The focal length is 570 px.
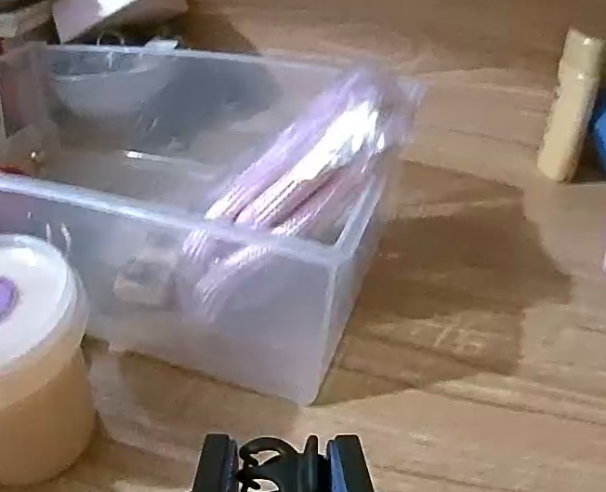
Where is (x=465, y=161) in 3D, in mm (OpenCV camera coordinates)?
(110, -59, 380)

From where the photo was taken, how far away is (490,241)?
302mm

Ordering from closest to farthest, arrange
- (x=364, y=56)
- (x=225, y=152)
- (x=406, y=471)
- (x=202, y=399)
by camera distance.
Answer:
(x=406, y=471) → (x=202, y=399) → (x=225, y=152) → (x=364, y=56)

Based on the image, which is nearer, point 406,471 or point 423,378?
point 406,471

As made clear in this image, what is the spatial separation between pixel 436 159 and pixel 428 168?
18 mm

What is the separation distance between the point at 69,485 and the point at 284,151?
0.488 feet

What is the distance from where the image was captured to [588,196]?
1.158 feet

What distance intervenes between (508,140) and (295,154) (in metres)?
0.25

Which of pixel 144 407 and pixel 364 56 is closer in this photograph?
pixel 144 407

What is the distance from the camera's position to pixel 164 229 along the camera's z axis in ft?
0.57

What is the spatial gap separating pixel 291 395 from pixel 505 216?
0.18m

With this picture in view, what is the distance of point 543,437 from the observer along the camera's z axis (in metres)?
0.20

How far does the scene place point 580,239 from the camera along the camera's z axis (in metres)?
0.31

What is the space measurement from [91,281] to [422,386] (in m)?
0.13

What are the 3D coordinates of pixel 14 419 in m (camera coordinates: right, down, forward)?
(-0.083, 0.048, 0.144)

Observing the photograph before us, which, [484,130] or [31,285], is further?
[484,130]

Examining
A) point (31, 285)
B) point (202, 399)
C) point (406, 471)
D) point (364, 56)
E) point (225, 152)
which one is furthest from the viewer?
point (364, 56)

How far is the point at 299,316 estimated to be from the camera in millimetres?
180

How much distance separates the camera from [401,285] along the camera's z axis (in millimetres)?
267

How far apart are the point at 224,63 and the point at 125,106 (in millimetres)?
82

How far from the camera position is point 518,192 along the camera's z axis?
0.35 metres

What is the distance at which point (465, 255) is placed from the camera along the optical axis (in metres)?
0.29

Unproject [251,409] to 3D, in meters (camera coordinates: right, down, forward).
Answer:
(-0.019, 0.060, 0.204)
